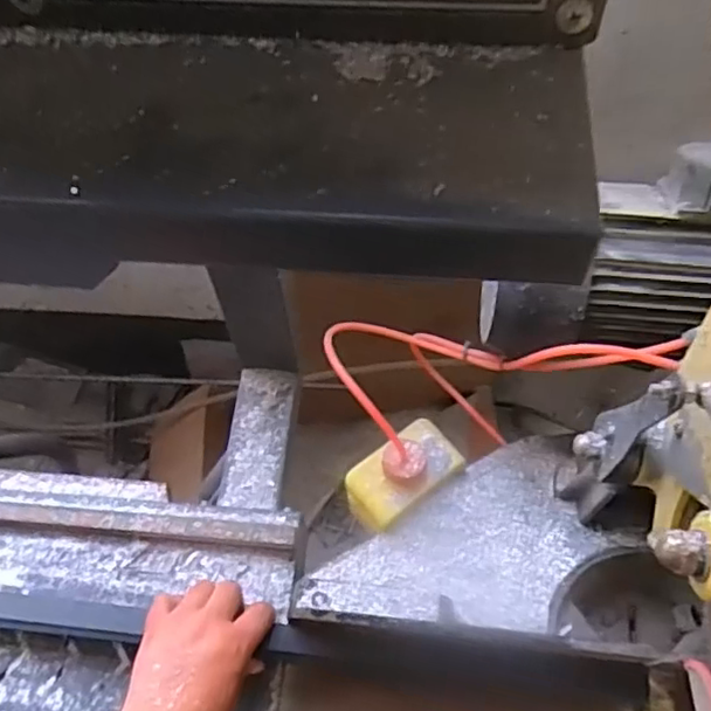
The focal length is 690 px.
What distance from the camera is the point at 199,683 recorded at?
48.8 centimetres

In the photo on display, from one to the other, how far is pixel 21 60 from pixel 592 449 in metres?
0.43

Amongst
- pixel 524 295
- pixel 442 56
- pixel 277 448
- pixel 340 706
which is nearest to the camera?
pixel 442 56

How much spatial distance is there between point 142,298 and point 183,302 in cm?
6.8

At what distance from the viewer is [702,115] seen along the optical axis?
79.0 cm

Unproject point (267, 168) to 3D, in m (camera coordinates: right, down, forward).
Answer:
(-0.024, -0.051, 0.189)

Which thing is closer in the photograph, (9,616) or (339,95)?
(339,95)

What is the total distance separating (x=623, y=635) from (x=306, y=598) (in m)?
0.27

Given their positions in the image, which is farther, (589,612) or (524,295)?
(589,612)

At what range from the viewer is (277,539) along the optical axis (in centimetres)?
60.7

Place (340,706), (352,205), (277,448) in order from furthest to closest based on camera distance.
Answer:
(277,448) > (340,706) > (352,205)

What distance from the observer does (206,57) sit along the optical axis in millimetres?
210

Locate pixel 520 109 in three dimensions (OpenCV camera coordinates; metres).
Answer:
(0.047, -0.070, 0.197)

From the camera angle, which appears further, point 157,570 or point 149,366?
point 149,366

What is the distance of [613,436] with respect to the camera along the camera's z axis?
48.0 cm

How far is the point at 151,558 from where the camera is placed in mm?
620

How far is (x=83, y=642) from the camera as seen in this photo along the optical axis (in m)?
0.59

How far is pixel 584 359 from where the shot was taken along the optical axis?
0.53m

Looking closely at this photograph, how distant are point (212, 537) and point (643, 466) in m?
0.36

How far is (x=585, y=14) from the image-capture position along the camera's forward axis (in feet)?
0.65

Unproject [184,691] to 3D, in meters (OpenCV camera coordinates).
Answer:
(-0.119, 0.234, 0.483)

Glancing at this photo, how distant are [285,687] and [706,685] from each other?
0.32 meters

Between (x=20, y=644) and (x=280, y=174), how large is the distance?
57.4 centimetres
